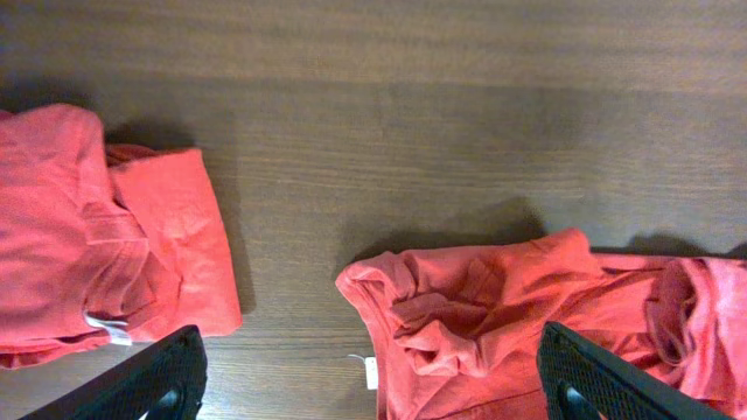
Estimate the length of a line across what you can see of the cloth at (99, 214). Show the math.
Physical size ≈ 18.4 cm
Opposite edges: (83, 109), (117, 324)
Size in pixels = √((117 - 83)² + (324 - 109)²) = 218 px
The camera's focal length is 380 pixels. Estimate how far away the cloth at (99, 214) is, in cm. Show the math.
Distance = focal length × physical size / size in pixels = 380 × 18.4 / 218 = 32.1 cm
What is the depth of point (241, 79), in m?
0.365
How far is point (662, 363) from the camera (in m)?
0.351
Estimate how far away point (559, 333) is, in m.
0.086
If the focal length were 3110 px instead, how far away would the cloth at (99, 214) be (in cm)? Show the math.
Distance = focal length × physical size / size in pixels = 3110 × 18.4 / 218 = 262.5 cm
